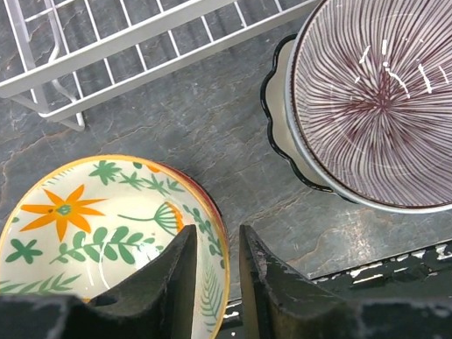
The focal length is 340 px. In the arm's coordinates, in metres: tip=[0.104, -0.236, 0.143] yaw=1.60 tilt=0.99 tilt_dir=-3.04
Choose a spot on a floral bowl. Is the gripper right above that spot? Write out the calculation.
Floral bowl: at (98, 218)
Going straight down, the gripper lands at: (219, 232)
Error right in the picture: about -0.075 m
Error up in the picture: about 0.008 m
Picture right, in the arm's axes = (cos(yaw), sin(yaw)) = (cos(1.60), sin(1.60)) = (-0.029, 1.000)
Picture up, in the arm's axes = (-sin(yaw), cos(yaw)) = (-1.000, -0.029)
Move = error right * picture right + error up * picture up = -0.075 * (-0.029, 1.000) + 0.008 * (-1.000, -0.029) = (-0.006, -0.075) m
Goal = tip + move = (0.104, -0.236) + (-0.006, -0.075) = (0.098, -0.311) m
Length of the move = sqrt((-0.006)^2 + (-0.075)^2) = 0.075 m
Lined up (within 0.02 m)? 0.075 >= 0.02, so no
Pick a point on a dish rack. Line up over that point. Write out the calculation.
Dish rack: at (85, 28)
Going straight down, the gripper lands at: (219, 232)
Error right in the picture: about -0.134 m
Error up in the picture: about 0.181 m
Picture right, in the arm's axes = (cos(yaw), sin(yaw)) = (cos(1.60), sin(1.60)) = (-0.029, 1.000)
Picture up, in the arm's axes = (-sin(yaw), cos(yaw)) = (-1.000, -0.029)
Move = error right * picture right + error up * picture up = -0.134 * (-0.029, 1.000) + 0.181 * (-1.000, -0.029) = (-0.177, -0.139) m
Goal = tip + move = (0.104, -0.236) + (-0.177, -0.139) = (-0.073, -0.375) m
Length of the move = sqrt((-0.177)^2 + (-0.139)^2) = 0.225 m
Lined up already (within 0.02 m)? 0.225 >= 0.02, so no
